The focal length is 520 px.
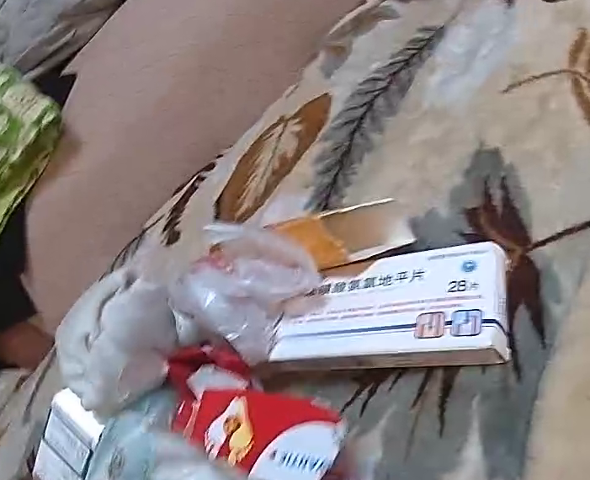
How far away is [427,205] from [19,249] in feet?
1.531

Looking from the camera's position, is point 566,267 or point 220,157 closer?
point 566,267

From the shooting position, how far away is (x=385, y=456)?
0.174 meters

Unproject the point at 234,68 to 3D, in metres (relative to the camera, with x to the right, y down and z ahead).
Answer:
(-0.063, -0.189, 0.539)

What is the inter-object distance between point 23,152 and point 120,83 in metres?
0.125

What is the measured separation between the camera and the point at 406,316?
190 mm

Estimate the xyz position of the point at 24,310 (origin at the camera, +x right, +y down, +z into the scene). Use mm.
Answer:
(-316, 65, 547)

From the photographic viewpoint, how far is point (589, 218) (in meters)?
0.181

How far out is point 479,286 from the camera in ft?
0.597

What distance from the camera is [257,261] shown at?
209 millimetres

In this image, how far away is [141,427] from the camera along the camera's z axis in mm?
196

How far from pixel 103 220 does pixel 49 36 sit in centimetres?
24.8

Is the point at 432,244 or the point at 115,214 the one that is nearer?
the point at 432,244

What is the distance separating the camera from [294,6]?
53.7 cm

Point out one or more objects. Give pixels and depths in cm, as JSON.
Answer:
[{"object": "long white medicine box", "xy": [397, 311], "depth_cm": 19.4}]

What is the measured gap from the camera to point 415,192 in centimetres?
26.3

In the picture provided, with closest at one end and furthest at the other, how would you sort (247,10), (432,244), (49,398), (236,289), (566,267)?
(566,267) < (236,289) < (432,244) < (49,398) < (247,10)

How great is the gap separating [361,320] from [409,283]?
2.4 centimetres
